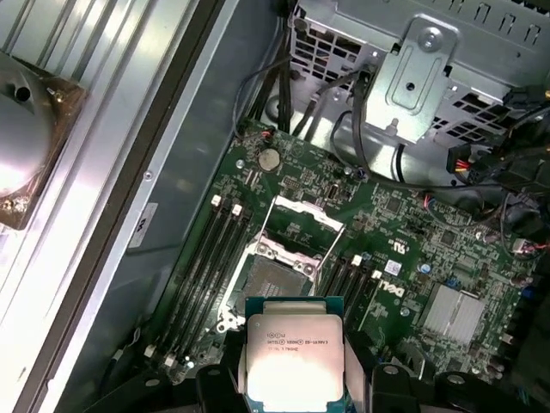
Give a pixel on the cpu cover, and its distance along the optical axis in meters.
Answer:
(323, 218), 0.312 meters

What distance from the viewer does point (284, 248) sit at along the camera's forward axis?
306 millimetres

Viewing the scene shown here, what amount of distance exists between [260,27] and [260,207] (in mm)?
151

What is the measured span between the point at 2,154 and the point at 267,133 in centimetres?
23.9

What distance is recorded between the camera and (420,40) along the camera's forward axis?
23.8cm

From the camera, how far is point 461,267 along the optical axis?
312mm

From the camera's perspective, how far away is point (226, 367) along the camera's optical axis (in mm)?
111

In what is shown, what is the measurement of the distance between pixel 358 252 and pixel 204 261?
14.3 centimetres

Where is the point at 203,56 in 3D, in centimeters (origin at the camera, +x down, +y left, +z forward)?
(-7.9, 3.7, 17.3)

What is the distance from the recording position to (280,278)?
31.2 centimetres

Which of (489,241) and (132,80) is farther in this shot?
(132,80)

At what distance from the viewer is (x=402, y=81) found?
237mm

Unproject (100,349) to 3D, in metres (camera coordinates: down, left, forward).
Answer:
(0.099, 0.124, 0.239)

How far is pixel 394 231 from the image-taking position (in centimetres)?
31.5

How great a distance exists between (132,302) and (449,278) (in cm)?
27.6

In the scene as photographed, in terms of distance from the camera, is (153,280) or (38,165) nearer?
(153,280)

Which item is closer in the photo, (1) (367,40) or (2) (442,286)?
(1) (367,40)

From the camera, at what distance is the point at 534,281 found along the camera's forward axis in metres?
0.31
